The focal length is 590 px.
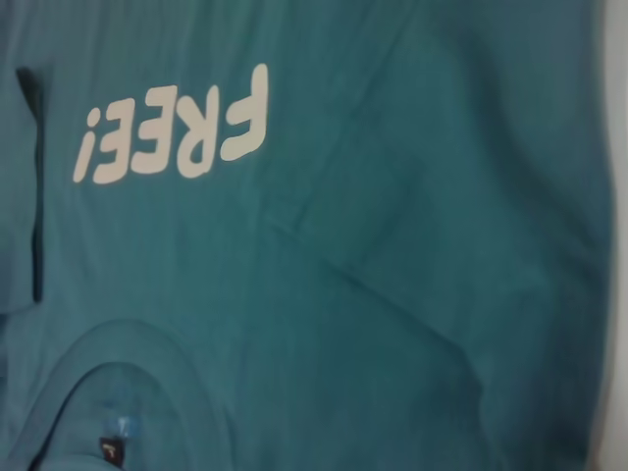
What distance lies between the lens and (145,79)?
1.223 feet

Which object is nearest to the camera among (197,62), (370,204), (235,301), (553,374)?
(553,374)

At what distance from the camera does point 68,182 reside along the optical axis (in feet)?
1.334

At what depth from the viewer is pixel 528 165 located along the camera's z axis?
0.211 meters

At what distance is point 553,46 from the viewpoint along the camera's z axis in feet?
0.701

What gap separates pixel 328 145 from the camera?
272 millimetres

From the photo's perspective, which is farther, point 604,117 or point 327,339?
point 327,339

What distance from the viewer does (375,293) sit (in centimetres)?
24.1

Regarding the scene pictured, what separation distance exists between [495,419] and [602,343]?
43mm

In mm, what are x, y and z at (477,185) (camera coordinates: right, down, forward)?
(59, -19, 222)

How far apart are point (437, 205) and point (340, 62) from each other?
0.296 feet

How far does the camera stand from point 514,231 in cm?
20.9

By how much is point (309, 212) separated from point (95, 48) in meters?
0.241

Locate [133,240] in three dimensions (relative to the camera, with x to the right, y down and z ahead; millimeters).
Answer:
(-109, 2, 350)

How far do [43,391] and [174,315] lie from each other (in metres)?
0.127

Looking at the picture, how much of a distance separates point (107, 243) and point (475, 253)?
23.8cm

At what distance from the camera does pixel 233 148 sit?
1.025ft

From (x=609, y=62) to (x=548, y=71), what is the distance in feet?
0.065

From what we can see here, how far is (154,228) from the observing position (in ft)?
1.116

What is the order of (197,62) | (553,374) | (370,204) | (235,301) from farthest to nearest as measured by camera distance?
(197,62) → (235,301) → (370,204) → (553,374)

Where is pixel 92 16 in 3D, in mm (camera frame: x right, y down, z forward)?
(-162, -158, 428)

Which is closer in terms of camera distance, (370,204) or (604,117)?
(604,117)

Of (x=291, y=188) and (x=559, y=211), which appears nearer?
(x=559, y=211)
